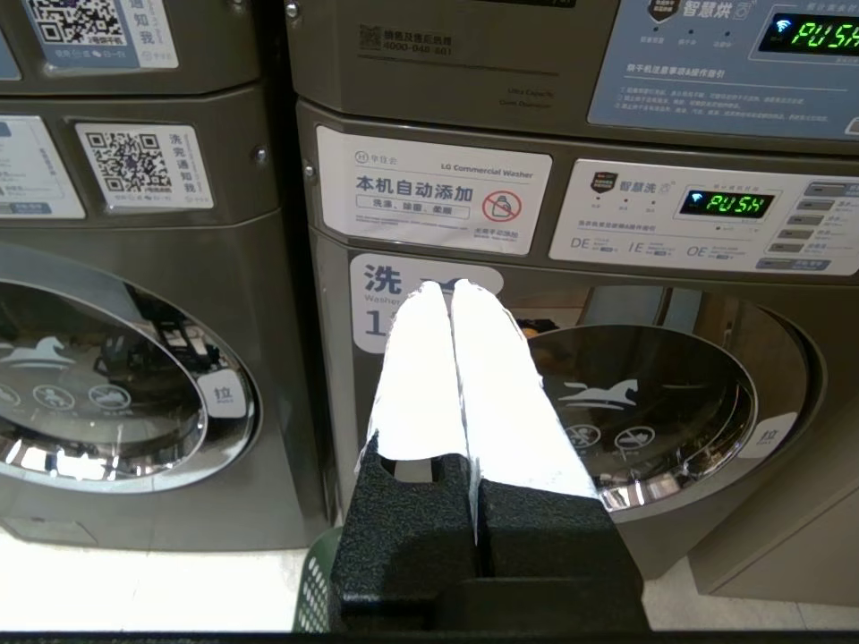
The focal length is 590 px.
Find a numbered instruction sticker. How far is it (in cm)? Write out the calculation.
Position in the image: (423, 193)
Edges: (321, 179), (538, 207)
Apparent size = sqrt((538 - 321)^2 + (207 - 179)^2) = 219 px
Real size: about 18.8 cm
Depth = focal length * real size / apparent size = 590 * 18.8 / 219 = 50.6 cm
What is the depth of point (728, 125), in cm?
42.4
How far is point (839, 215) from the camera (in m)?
0.486
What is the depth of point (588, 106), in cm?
42.3
